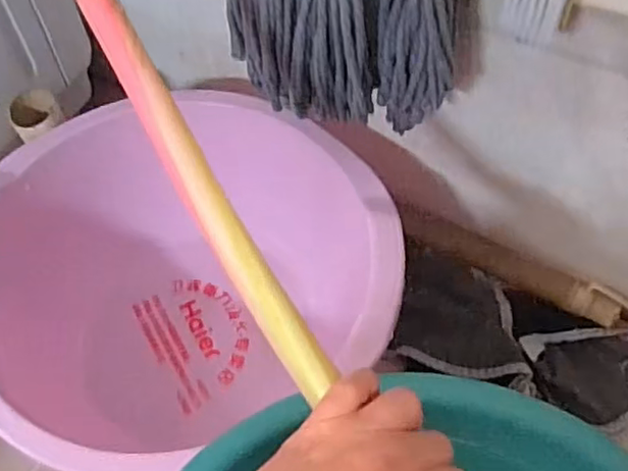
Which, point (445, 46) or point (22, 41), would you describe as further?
point (22, 41)

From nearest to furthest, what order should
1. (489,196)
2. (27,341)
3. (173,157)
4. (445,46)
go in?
(173,157), (445,46), (27,341), (489,196)

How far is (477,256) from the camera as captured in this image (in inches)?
29.07

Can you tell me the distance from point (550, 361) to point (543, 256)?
0.372 ft

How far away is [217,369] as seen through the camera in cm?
67.8

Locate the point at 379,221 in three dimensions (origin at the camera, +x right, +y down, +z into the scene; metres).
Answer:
(0.056, -0.012, 0.570)

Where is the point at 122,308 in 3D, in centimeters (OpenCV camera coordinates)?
(-20.7, 7.9, 69.9)

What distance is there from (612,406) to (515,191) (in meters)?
0.231

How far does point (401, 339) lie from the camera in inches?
27.50

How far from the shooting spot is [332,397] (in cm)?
30.0

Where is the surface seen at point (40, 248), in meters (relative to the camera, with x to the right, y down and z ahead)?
(-0.270, 0.013, 0.634)

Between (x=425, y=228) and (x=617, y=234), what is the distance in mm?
201

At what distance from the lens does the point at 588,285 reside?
696 mm

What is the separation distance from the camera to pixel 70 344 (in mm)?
652

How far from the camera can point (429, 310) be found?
0.712m

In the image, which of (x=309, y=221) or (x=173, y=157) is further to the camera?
(x=309, y=221)

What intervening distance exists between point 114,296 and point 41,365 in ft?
0.349

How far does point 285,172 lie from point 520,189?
0.228m

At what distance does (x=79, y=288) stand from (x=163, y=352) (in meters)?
0.117

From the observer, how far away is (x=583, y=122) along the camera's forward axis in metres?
0.559

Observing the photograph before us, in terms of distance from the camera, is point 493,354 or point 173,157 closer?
point 173,157

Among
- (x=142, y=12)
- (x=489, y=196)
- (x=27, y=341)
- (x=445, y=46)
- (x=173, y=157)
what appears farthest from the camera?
(x=142, y=12)

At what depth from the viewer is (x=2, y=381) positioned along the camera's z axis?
58.6 centimetres
